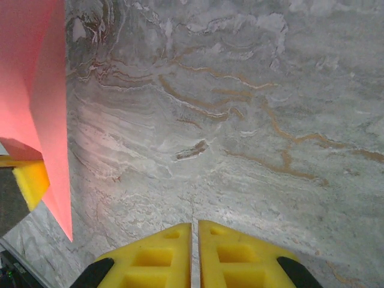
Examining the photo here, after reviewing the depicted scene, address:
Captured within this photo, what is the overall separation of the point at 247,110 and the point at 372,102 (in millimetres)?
47

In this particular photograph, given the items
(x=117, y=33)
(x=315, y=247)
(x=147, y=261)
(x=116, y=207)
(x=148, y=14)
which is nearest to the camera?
(x=147, y=261)

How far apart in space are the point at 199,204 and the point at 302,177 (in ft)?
0.197

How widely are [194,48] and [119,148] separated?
0.094m

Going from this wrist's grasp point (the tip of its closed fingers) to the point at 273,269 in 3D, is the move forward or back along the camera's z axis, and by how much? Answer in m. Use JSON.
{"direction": "back", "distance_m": 0.036}

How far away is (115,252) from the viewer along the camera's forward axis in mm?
68

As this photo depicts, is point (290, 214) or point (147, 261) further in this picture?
point (290, 214)

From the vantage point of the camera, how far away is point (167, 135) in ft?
0.475

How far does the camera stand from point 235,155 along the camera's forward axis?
11.7 centimetres

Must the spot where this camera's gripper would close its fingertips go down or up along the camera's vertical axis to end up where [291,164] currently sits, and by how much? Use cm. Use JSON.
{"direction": "up", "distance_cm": 2.7}

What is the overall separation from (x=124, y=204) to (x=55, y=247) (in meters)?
0.177

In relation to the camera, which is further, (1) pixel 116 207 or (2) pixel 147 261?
(1) pixel 116 207

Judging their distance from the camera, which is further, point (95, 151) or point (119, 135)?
point (95, 151)

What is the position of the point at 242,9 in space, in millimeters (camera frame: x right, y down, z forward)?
(22, -61, 106)

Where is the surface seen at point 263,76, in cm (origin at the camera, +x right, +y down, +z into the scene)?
(3.1, -3.0, 10.4)

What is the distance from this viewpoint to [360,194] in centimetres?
8.7

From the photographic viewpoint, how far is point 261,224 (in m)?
0.113

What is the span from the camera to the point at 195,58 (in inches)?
4.91

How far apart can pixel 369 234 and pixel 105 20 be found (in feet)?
0.646

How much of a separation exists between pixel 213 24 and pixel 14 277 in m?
0.484

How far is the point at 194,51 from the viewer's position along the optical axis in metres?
0.125

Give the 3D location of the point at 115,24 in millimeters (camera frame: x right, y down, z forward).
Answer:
(-55, -84, 163)

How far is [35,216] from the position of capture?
1.046ft

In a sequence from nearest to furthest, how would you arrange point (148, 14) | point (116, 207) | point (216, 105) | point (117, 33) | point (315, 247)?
point (315, 247), point (216, 105), point (148, 14), point (117, 33), point (116, 207)

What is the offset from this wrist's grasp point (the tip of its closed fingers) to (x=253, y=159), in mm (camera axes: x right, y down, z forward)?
(28, -28, 18)

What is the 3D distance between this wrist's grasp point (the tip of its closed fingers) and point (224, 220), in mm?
37

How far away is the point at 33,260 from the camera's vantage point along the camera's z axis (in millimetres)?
351
